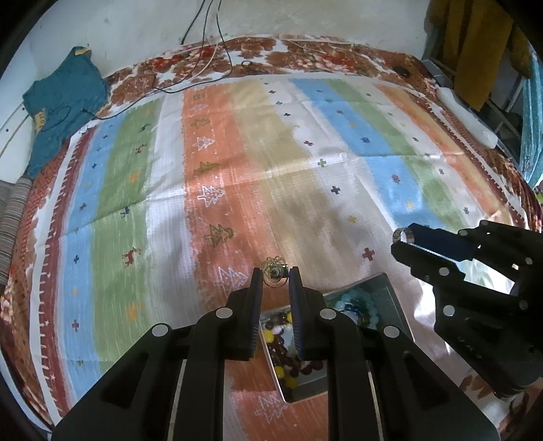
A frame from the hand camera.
distance from the striped patterned bedspread at pixel (x=238, y=153) to the point at (x=333, y=332)? Roughly is fine. Tell me briefly.
I'd say 34 centimetres.

The point at (x=217, y=122) is how far from the camera? Roughly is fine. Tell me briefly.
Estimated at 39 centimetres.

Guess how far the striped patterned bedspread at pixel (x=238, y=153) is from the lens. Roughly is fine. Tell me briefly.
35 centimetres or so.

At what distance from the camera does the point at (x=175, y=337) appear? Roughly is fine. Tell me briefly.
6 centimetres.

Measure the straight-line distance from the beaded metal tray at pixel (x=390, y=299) to the point at (x=175, y=337). Roughly is fine. Tell me briefly.
About 20 centimetres, straight-line.

Estimate the real-world distance between the point at (x=325, y=257) and the point at (x=217, y=122). Roughly is fine. Tell me briefly.
I get 34 centimetres.

